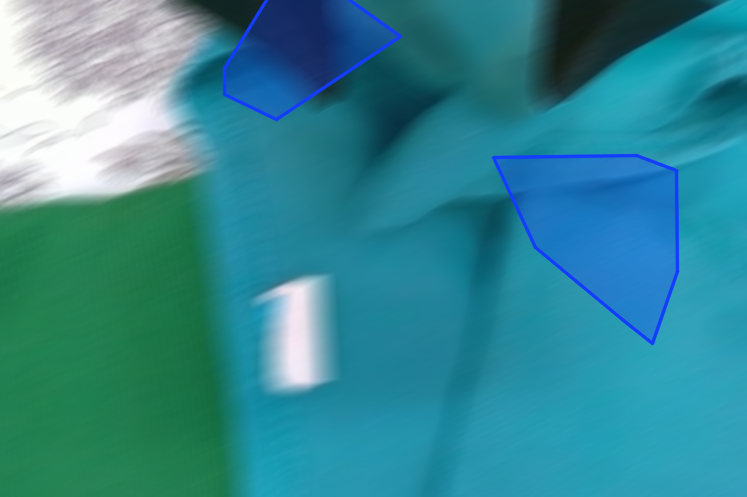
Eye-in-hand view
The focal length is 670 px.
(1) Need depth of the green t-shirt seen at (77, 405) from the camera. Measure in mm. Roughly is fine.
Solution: 168 mm or so.
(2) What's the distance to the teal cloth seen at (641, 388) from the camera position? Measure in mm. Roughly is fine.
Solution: Looks like 176 mm.
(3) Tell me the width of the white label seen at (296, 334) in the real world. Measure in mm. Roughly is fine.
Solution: 12 mm or so.
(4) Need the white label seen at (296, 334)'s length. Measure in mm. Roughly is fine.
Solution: around 27 mm
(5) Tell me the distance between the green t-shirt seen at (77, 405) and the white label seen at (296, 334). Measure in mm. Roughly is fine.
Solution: Estimated: 59 mm.
